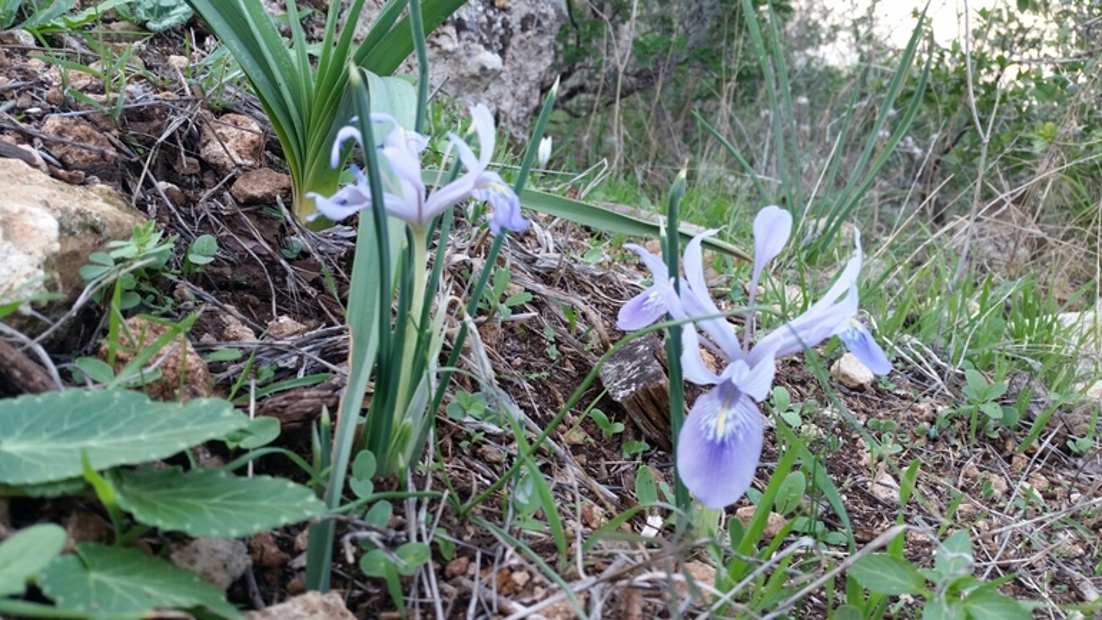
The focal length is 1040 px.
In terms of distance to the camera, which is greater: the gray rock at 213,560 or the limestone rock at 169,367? The limestone rock
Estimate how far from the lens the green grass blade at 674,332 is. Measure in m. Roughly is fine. About 0.25 m
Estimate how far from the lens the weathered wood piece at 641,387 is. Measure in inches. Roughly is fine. About 13 in
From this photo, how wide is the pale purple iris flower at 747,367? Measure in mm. About 64 mm
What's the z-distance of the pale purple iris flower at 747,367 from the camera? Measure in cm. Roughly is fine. About 24 cm
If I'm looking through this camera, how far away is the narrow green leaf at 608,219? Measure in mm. About 334 mm
